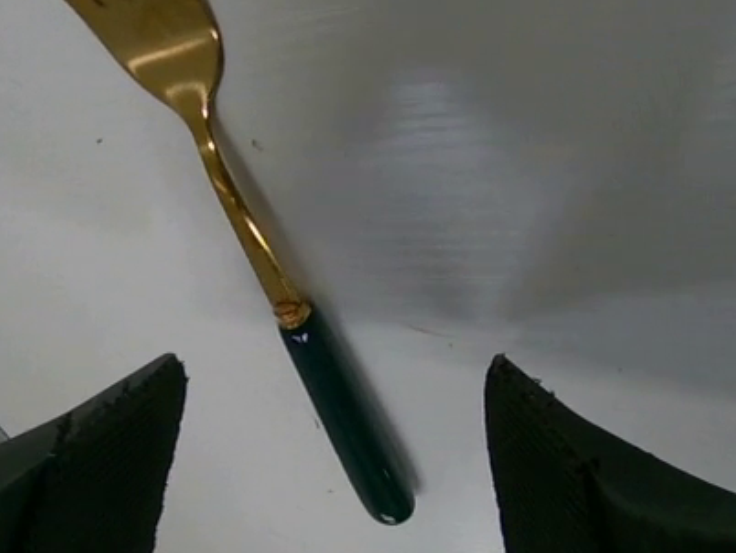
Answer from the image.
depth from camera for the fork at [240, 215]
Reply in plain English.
Looks like 15.1 cm.

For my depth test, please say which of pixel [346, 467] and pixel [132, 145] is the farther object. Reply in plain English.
Farther: pixel [346, 467]

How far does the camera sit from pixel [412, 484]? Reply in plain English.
I'd say 21.2 cm.

